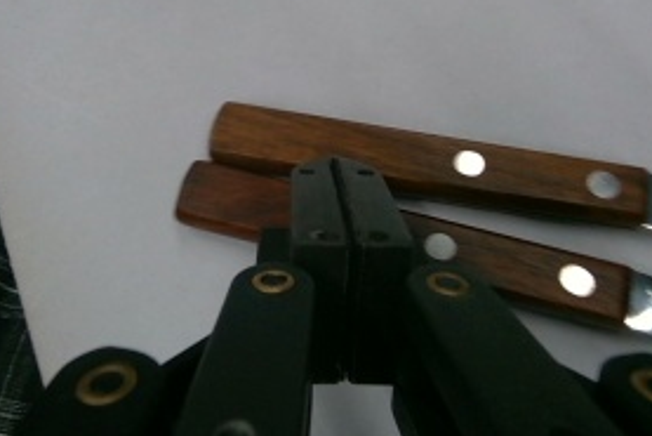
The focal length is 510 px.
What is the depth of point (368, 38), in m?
0.140
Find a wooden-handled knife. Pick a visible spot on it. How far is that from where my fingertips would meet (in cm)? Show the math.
Where the fingertips would meet: at (319, 190), depth ≈ 11.2 cm
Wooden-handled knife: at (434, 166), depth ≈ 11.6 cm
Ahead = object depth - fingertip depth = 11.6 - 11.2 = 0.4 cm
Right of the fingertips ≈ 2.6 cm
Down from the fingertips ≈ -0.5 cm
Total distance = √(ahead² + right² + down²) = √(0.4² + 2.6² + (-0.5)²) = 2.7 cm
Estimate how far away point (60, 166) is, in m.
0.139
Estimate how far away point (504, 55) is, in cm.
13.2
